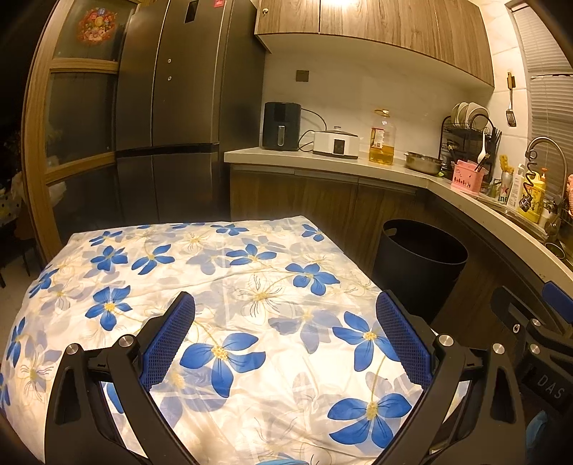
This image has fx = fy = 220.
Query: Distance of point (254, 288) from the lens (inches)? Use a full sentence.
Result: Measured from the camera, point (254, 288) is 14.0 in away.
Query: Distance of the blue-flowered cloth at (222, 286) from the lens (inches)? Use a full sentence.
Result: Measured from the camera, the blue-flowered cloth at (222, 286) is 13.8 in away.
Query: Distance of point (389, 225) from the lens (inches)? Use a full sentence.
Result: Measured from the camera, point (389, 225) is 20.3 in away.
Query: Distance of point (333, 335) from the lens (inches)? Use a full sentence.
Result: Measured from the camera, point (333, 335) is 11.1 in away.
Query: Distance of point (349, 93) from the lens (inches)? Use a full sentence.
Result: Measured from the camera, point (349, 93) is 48.6 in away.
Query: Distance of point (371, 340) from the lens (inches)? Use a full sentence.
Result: Measured from the camera, point (371, 340) is 10.7 in away.
